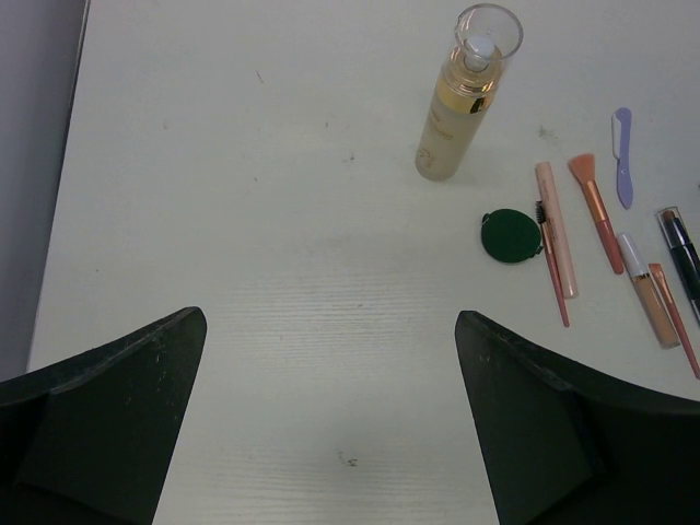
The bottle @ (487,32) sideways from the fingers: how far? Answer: That's 91 millimeters right.
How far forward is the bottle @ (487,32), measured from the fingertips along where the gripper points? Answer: That'd be 195 millimeters.
